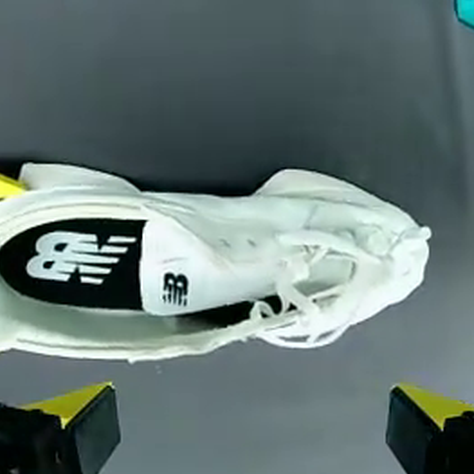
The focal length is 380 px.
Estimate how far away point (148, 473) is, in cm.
28.9
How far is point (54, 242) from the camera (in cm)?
18.1
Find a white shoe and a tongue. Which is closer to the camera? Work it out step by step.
White shoe: pixel (85, 267), depth ≈ 19.3 cm
Tongue: pixel (188, 276), depth ≈ 16.8 cm
Compare the depths: 16.8 < 19.3
Answer: tongue
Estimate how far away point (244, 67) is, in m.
0.227
